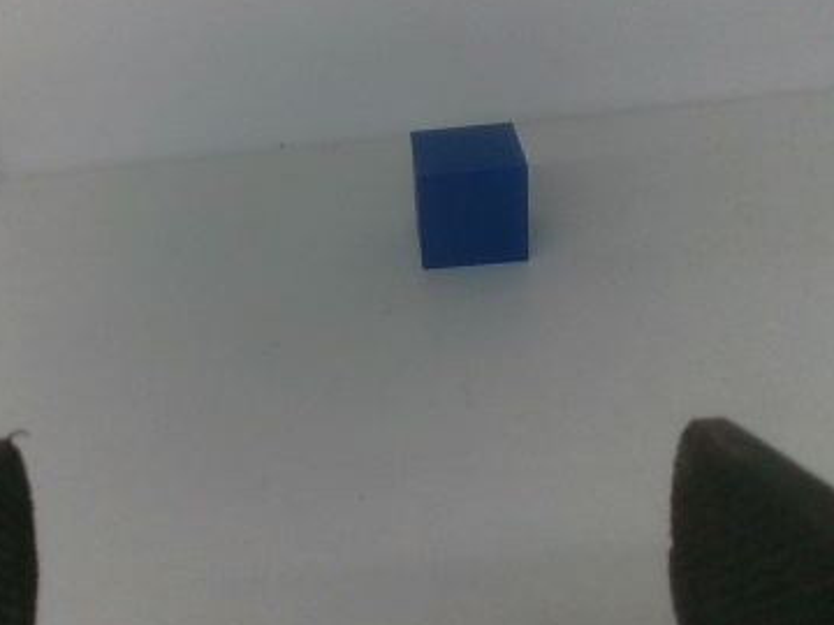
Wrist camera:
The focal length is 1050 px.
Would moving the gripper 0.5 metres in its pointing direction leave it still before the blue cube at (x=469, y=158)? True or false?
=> false
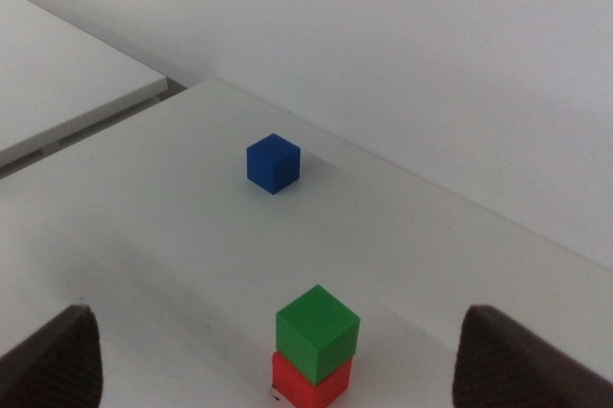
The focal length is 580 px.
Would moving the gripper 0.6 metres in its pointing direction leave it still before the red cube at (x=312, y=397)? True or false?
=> false
